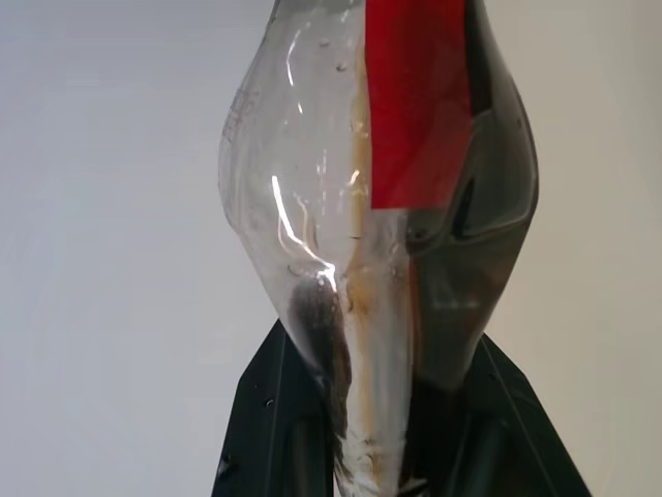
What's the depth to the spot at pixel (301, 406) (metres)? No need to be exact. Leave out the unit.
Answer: 0.06
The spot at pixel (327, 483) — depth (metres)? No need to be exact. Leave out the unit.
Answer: 0.06
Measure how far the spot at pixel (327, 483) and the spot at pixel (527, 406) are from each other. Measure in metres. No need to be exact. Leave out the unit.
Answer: 0.03
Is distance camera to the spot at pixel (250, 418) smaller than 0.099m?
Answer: Yes
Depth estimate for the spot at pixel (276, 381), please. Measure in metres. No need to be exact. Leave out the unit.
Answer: 0.07
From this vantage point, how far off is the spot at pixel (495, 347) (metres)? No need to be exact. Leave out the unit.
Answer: 0.08
